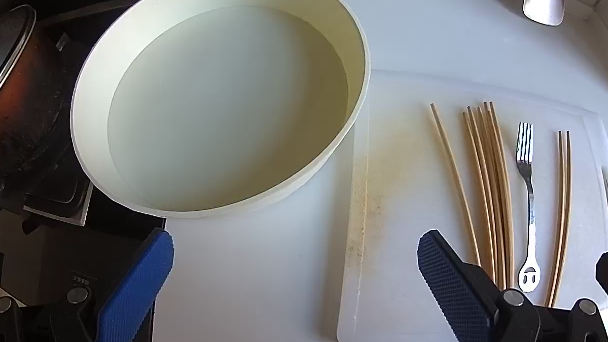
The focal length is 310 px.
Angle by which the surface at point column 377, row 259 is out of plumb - 89 degrees
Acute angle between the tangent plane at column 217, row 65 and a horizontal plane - 2 degrees
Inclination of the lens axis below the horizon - 69 degrees
